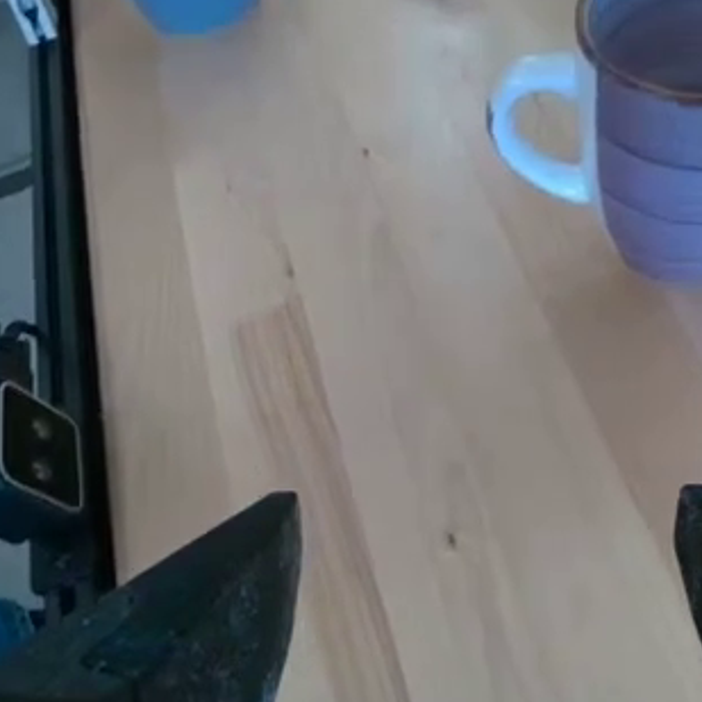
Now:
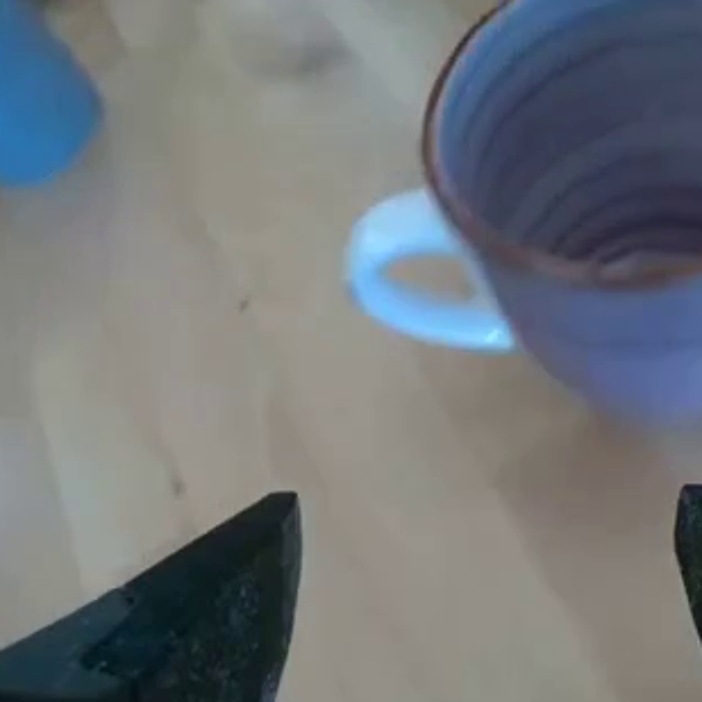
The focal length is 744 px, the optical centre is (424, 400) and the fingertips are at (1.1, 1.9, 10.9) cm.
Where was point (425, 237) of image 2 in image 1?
[554, 80]
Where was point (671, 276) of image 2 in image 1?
out of view
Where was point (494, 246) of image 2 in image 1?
[606, 69]
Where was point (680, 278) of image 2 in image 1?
out of view
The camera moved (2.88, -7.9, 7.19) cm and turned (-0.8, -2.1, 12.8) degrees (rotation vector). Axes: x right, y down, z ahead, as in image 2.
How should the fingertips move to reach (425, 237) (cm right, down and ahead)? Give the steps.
In image 1: (554, 80)
Lens distortion: small
Corrected for the turn = (554, 80) rotated by (0.8, 2.1, -12.8) degrees = (507, 42)
Disparity in y = 42 - 237 = -195 px
Pixels from centre = 42 - 400 = -358 px
Depth = (focal length * move down - pixels from centre * move ahead) / disparity = (744 * (-7.9) - (-358) * 7.19) / (-195) = (-5877.6 - (-2574.02)) / (-195) = -3303.58 / (-195) = 16.9 cm
Right of the camera = (x - centre x) * depth / focal length = (425 - 424) * 16.9 / 744 = 0.0 cm
Down from the camera = (y - centre y) * depth / focal length = (237 - 400) * 16.9 / 744 = -3.7 cm
From the fingertips = (right, down, depth) - fingertips = (0.0, -3.7, 16.9) - (1.1, 1.9, 10.9) = (-1.1, -5.6, 6.0) cm
Would the fingertips close on that exact spot? no
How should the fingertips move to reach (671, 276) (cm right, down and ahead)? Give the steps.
In image 1: out of view, so can't triangulate
Depth: about 13.1 cm
Right of the camera = (x - centre x) * depth / focal length = (671 - 424) * 13.1 / 744 = 4.3 cm
Down from the camera = (y - centre y) * depth / focal length = (276 - 400) * 13.1 / 744 = -2.2 cm
From the fingertips = (right, down, depth) - fingertips = (4.3, -2.2, 13.1) - (1.1, 1.9, 10.9) = (3.2, -4.1, 2.2) cm
Would the fingertips close on that exact spot? no
